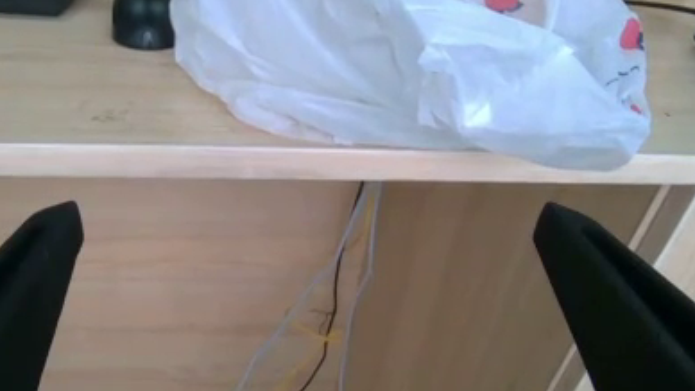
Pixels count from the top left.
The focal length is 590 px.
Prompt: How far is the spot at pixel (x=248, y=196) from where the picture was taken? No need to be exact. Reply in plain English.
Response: The depth is 31 in.

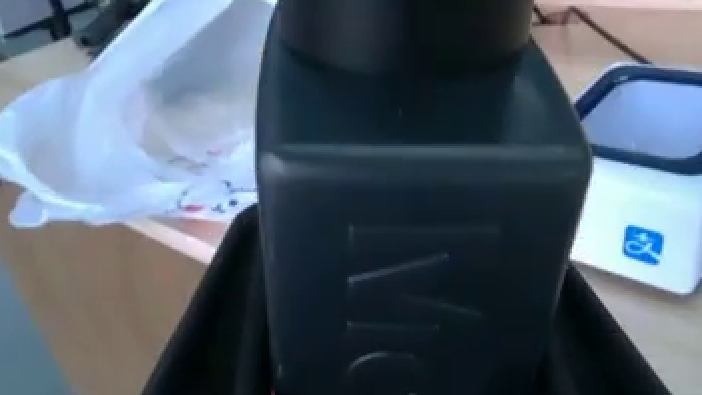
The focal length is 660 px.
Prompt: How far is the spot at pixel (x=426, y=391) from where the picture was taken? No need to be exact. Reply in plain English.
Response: The depth is 3 in.

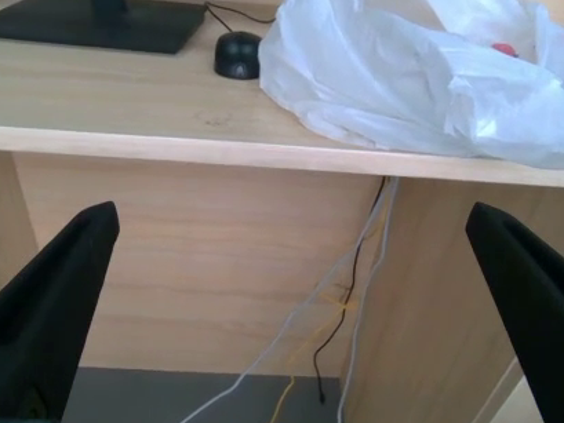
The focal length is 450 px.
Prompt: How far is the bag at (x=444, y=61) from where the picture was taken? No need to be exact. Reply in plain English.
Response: The depth is 10 in.

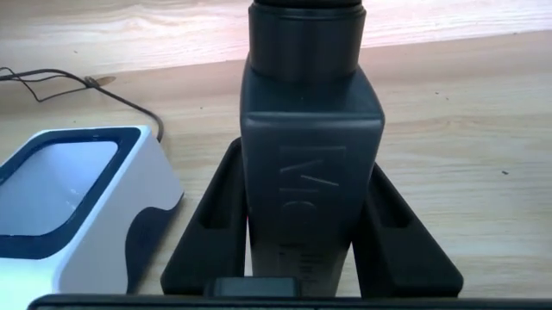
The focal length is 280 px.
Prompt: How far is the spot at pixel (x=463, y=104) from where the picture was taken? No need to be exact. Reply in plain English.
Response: The depth is 11 in.

